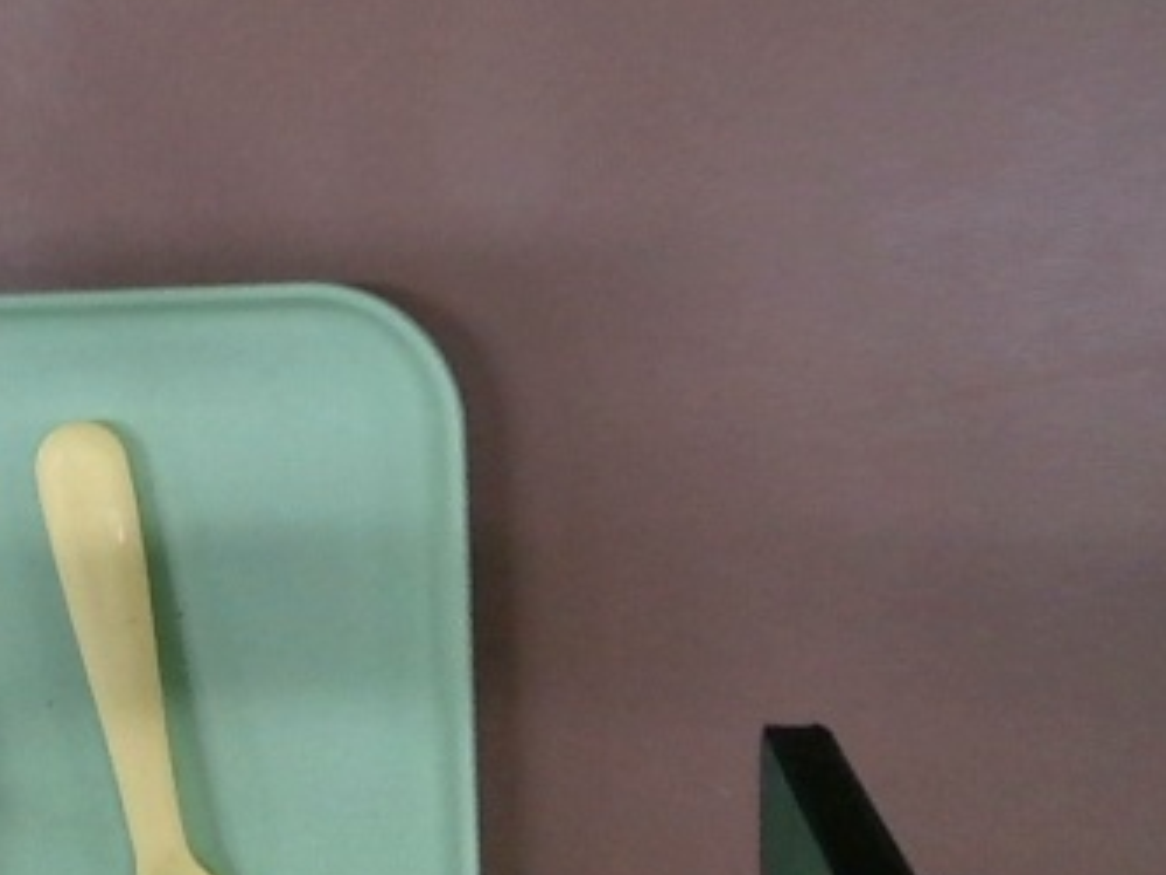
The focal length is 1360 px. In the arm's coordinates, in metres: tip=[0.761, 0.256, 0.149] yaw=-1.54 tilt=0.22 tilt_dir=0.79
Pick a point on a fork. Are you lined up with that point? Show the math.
Fork: at (134, 743)
Going straight down, the gripper lands at: (499, 541)
Gap right in the image ≈ -0.086 m
Gap up in the image ≈ -0.047 m
Image right, in the arm's axes = (cos(yaw), sin(yaw)) = (cos(-1.54), sin(-1.54)) = (0.031, -1.000)
Image up, in the arm's axes = (-sin(yaw), cos(yaw)) = (1.000, 0.031)
Move = gap right * image right + gap up * image up = -0.086 * (0.031, -1.000) + (-0.047) * (1.000, 0.031) = (-0.050, 0.085) m
Goal = tip + move = (0.761, 0.256) + (-0.050, 0.085) = (0.711, 0.341) m
Distance to move = sqrt((-0.050)^2 + 0.085^2) = 0.099 m
Lined up (within 0.02 m)? 0.099 >= 0.02, so no
